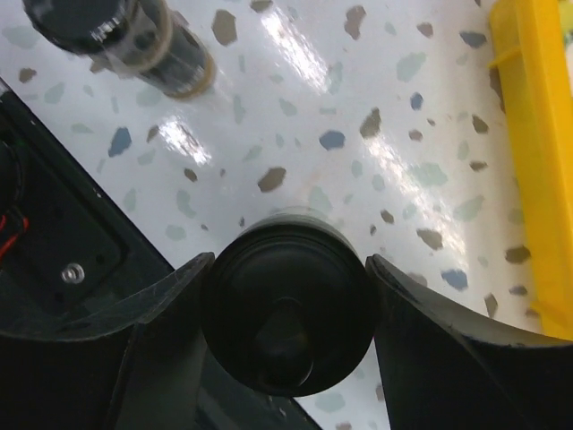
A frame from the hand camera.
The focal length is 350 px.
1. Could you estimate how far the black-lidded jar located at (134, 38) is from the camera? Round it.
13 cm
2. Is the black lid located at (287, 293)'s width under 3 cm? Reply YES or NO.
NO
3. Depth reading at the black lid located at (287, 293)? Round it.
11 cm
